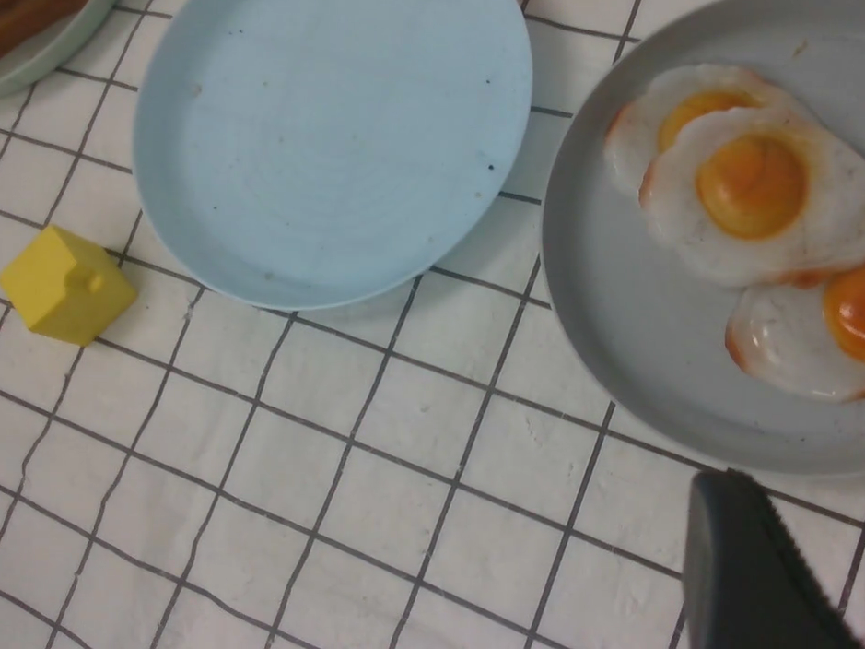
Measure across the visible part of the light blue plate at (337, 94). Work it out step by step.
Physical size ≈ 18.1 cm
Opposite edges: (134, 147), (518, 147)
Size in the image = 518 − 134 = 384 px
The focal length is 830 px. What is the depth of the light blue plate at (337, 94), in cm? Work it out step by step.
Distance = focal length × physical size / size in the image = 830 × 18.1 / 384 = 39.1 cm
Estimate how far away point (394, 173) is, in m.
0.368
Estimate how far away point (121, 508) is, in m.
0.368
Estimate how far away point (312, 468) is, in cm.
34.8
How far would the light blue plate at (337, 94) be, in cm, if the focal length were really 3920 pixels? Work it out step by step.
Distance = focal length × physical size / size in the image = 3920 × 18.1 / 384 = 184.8 cm
